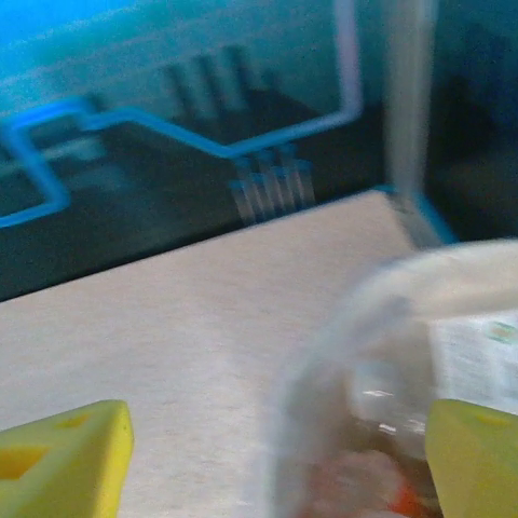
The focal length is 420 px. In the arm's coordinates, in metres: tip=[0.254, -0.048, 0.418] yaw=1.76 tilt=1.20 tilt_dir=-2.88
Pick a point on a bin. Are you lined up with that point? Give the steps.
Bin: pixel (486, 259)
Spot straight below the gripper: below the picture
Offset right in the picture: about 0.108 m
Offset up in the picture: about 0.138 m
Picture right, in the arm's axes = (cos(yaw), sin(yaw)) = (cos(1.76), sin(1.76)) = (-0.188, 0.982)
Picture up, in the arm's axes = (-sin(yaw), cos(yaw)) = (-0.982, -0.188)
Move = offset right * picture right + offset up * picture up = 0.108 * (-0.188, 0.982) + 0.138 * (-0.982, -0.188) = (-0.156, 0.080) m
New position = tip + move = (0.254, -0.048) + (-0.156, 0.080) = (0.098, 0.032) m
Length of the move = sqrt((-0.156)^2 + 0.080^2) = 0.175 m
Lined up (within 0.02 m)? 0.175 >= 0.02, so no
